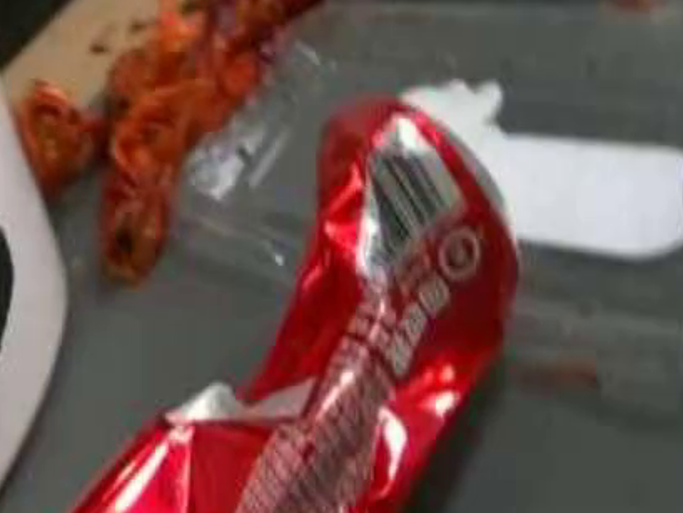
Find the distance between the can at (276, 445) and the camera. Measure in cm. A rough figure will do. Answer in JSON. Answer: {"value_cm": 17}
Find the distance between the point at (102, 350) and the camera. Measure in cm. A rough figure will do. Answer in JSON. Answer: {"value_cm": 29}
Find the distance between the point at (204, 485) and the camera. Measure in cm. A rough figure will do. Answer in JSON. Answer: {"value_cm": 16}
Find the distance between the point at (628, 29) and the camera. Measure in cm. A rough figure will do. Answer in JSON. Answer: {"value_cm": 27}
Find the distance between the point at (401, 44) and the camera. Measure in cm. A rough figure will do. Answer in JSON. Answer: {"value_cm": 32}
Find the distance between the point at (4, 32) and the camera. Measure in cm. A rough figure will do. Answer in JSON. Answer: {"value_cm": 53}
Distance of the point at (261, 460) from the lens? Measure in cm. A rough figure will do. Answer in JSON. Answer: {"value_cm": 16}
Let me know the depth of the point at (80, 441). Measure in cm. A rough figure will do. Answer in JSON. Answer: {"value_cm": 26}
